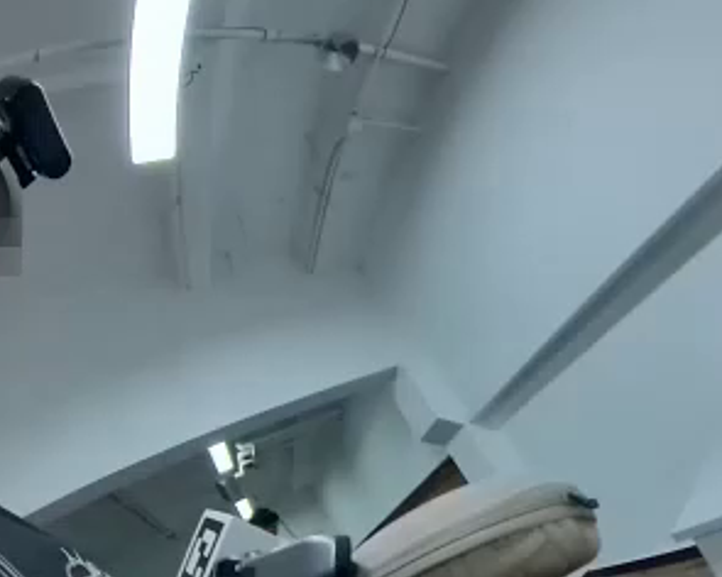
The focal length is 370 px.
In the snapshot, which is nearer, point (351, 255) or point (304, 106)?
point (304, 106)

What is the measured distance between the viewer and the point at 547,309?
5.283ft

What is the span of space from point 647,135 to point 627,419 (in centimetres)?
126.1

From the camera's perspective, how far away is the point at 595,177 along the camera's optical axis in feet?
4.446

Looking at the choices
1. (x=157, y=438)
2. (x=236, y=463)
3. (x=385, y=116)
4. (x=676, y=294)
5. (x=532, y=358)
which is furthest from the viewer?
(x=236, y=463)

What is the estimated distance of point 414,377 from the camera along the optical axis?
2414 millimetres

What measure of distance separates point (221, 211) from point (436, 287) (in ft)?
4.697

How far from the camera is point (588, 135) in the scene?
1373mm

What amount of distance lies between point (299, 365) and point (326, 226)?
94.9 centimetres

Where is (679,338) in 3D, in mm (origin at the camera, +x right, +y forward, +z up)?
(1267, 1146, -118)

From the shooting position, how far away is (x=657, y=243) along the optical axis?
1203 mm

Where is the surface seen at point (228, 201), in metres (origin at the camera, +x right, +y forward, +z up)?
(-0.823, 2.507, 0.551)

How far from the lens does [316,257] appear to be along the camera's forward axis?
112.27 inches

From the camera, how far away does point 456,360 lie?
2232 millimetres

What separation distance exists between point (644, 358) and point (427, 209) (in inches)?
59.61

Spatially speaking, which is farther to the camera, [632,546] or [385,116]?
[385,116]

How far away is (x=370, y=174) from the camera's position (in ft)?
8.344

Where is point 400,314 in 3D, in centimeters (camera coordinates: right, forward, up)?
(27.1, 270.6, -17.6)

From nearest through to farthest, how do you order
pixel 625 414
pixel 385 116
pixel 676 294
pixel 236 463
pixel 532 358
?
1. pixel 676 294
2. pixel 625 414
3. pixel 532 358
4. pixel 385 116
5. pixel 236 463

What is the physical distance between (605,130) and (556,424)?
149.2 cm

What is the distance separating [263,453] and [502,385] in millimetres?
3378

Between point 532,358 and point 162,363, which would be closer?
point 532,358

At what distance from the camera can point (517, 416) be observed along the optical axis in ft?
6.561
